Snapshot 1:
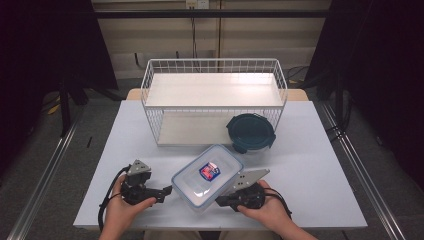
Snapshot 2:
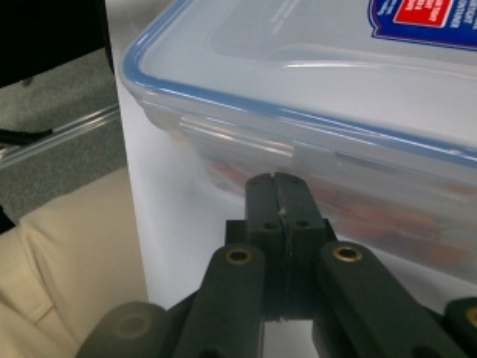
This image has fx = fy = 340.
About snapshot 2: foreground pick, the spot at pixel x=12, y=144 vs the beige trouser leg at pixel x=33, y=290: The beige trouser leg at pixel x=33, y=290
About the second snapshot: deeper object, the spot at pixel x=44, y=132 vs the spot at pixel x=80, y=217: The spot at pixel x=44, y=132
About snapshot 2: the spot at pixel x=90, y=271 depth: 26.3 cm
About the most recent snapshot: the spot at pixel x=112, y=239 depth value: 27.5 cm
